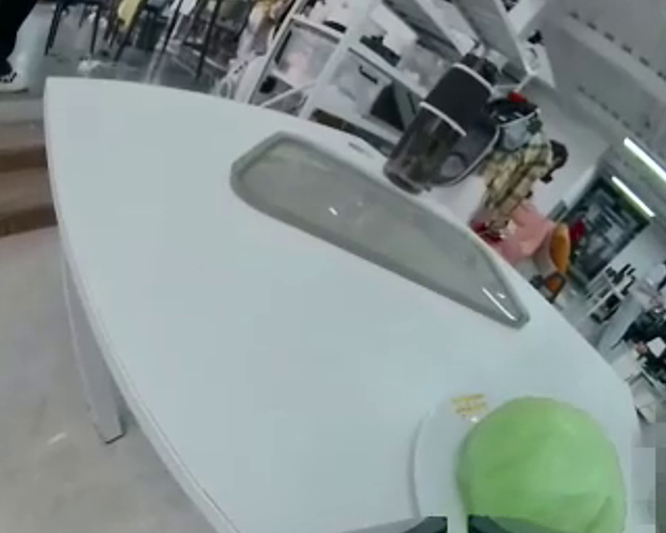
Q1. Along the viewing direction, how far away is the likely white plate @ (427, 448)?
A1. Estimated at 14.1 centimetres.

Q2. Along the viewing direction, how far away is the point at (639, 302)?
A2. Estimated at 229.5 centimetres.

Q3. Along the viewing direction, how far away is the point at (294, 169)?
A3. Estimated at 38.4 centimetres.

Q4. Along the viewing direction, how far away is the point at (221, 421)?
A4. Estimated at 12.7 centimetres.

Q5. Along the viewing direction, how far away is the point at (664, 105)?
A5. Estimated at 216.0 centimetres.

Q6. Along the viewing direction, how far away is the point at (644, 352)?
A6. Estimated at 220.7 centimetres.

